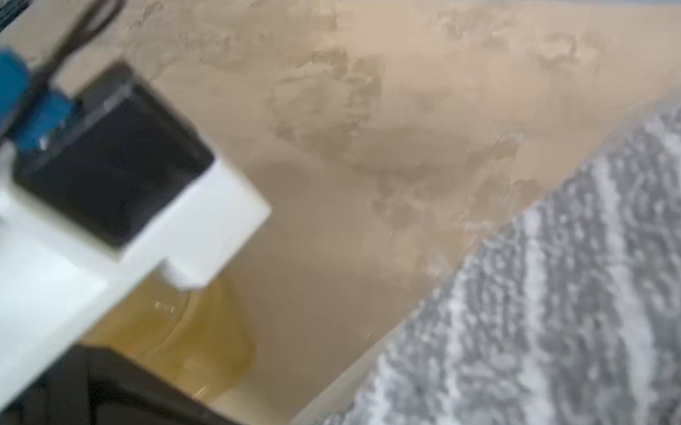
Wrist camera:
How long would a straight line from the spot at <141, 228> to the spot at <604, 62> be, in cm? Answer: Approx. 31.3 centimeters
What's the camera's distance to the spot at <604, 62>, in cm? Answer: Approx. 30.6 centimeters
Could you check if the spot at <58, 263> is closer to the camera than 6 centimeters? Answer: Nope
